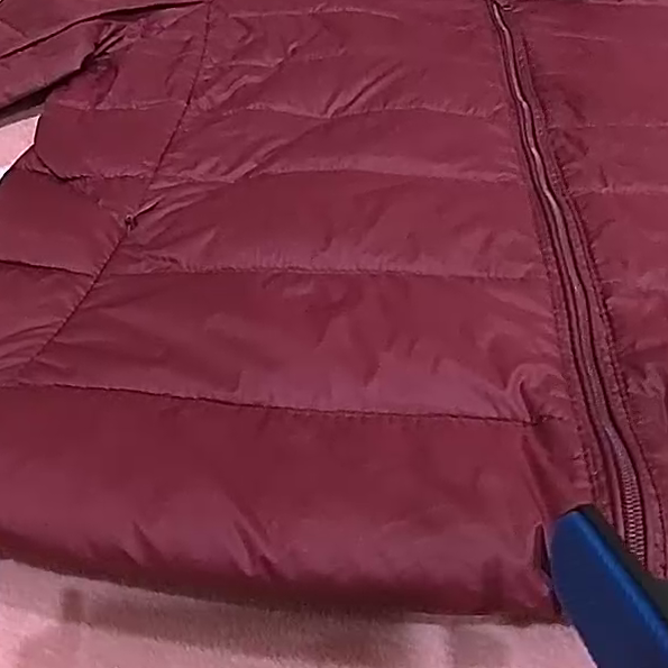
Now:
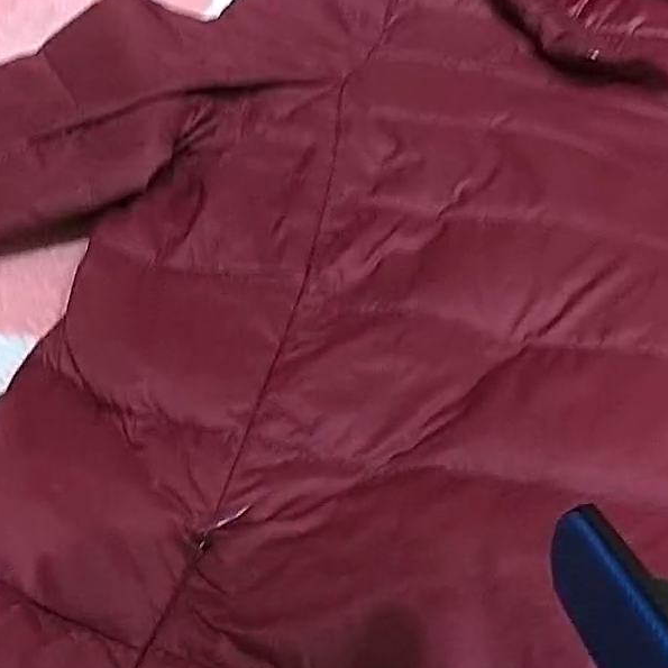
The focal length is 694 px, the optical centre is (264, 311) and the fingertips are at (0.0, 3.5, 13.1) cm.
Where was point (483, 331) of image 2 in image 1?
[303, 112]
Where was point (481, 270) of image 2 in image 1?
[303, 83]
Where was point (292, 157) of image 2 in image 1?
[176, 46]
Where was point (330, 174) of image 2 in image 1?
[202, 52]
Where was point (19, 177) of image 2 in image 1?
out of view
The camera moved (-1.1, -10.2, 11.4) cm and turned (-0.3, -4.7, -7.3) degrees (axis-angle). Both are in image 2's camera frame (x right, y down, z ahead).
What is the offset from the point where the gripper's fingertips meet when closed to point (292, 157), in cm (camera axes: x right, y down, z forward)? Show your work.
Match in image 1: (176, 46)
Lens distortion: too large to triangulate
Estimated depth ≈ 27.6 cm
Right of the camera = (x − centre x) × depth / focal length = (292 − 264) × 27.6 / 694 = 1.1 cm
Down from the camera = (y − centre y) × depth / focal length = (157 − 311) × 27.6 / 694 = -6.1 cm
From the fingertips = (right, down, depth) − fingertips = (1.1, -6.1, 27.6) − (0.0, 3.5, 13.1) = (1.1, -9.6, 14.5) cm
Between the fingers? no
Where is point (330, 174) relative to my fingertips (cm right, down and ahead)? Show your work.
Match in image 1: (202, 52)
Lens distortion: too large to triangulate
Estimated depth ≈ 27.0 cm
Right of the camera = (x − centre x) × depth / focal length = (330 − 264) × 27.0 / 694 = 2.6 cm
Down from the camera = (y − centre y) × depth / focal length = (174 − 311) × 27.0 / 694 = -5.3 cm
From the fingertips = (right, down, depth) − fingertips = (2.6, -5.3, 27.0) − (0.0, 3.5, 13.1) = (2.6, -8.8, 13.9) cm
Between the fingers? no
